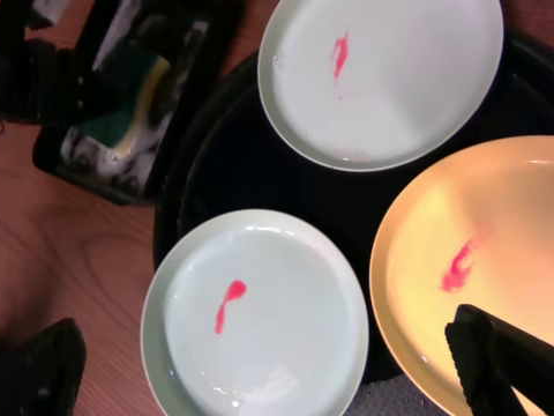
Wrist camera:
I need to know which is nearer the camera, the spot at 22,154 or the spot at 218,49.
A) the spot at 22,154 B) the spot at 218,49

B)

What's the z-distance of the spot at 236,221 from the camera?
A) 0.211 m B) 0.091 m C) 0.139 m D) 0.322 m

D)

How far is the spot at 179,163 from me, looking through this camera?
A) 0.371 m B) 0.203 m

A)

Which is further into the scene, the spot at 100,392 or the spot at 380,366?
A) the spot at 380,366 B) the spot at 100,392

B)

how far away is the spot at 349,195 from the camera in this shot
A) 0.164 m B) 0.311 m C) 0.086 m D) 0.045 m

B)

